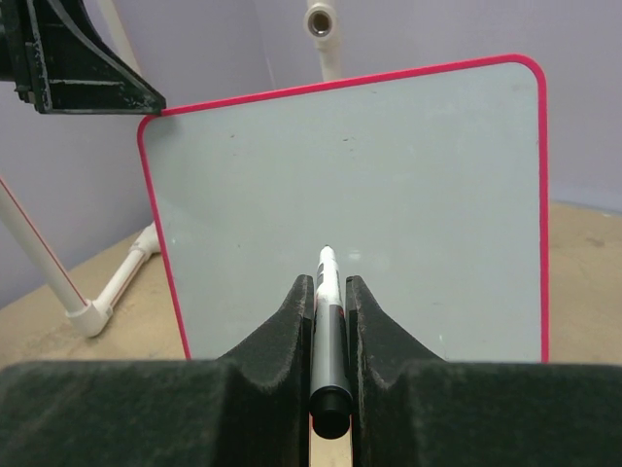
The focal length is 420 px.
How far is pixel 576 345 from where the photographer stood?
40.0 centimetres

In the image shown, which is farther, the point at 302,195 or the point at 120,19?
the point at 120,19

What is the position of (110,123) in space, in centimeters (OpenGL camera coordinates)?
(-35.6, 19.6, -77.3)

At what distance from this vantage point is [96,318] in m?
0.58

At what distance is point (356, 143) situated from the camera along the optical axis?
0.34 meters

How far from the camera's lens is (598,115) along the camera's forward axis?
54.4 centimetres

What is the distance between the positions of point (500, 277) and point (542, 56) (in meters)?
0.39

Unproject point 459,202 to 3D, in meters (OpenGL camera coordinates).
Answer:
(0.118, 0.024, -0.329)

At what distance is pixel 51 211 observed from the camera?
29.37 inches

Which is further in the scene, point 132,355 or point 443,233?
point 132,355

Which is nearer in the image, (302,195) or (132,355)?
(302,195)

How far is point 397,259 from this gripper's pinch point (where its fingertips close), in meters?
0.22

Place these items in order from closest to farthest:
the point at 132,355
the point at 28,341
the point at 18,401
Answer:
the point at 18,401 → the point at 132,355 → the point at 28,341

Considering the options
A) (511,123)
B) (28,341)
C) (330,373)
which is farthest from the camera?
(28,341)

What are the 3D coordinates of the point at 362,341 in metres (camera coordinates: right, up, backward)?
(0.012, -0.025, -0.096)

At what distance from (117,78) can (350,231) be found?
0.22 meters

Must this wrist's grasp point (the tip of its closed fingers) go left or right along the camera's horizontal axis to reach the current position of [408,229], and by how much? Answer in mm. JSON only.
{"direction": "right", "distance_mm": 74}

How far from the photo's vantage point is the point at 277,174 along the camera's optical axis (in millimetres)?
367

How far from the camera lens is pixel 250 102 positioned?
359 millimetres

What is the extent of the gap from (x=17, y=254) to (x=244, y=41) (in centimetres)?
59.6

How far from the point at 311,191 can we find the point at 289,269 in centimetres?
7.5

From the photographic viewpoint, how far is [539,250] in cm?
32.0

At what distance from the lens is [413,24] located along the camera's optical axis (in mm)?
672

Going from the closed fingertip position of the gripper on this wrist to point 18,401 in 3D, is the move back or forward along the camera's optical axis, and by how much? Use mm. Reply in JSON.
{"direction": "back", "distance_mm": 114}

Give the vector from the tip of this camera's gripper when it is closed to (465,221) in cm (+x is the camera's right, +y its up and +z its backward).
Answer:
(11.6, 3.8, -18.4)

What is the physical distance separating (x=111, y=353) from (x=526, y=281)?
0.50 metres

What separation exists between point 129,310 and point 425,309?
450 millimetres
